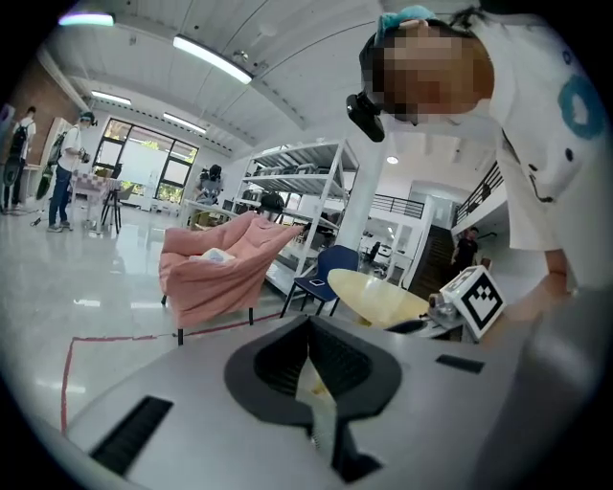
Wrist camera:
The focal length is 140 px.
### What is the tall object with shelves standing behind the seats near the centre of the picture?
A metal shelving rack

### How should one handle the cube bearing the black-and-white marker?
Hold it by its edges so that the printed marker is neither covered nor scratched.

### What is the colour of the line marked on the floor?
The line marked on the floor is red.

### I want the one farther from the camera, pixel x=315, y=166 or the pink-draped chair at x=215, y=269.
pixel x=315, y=166

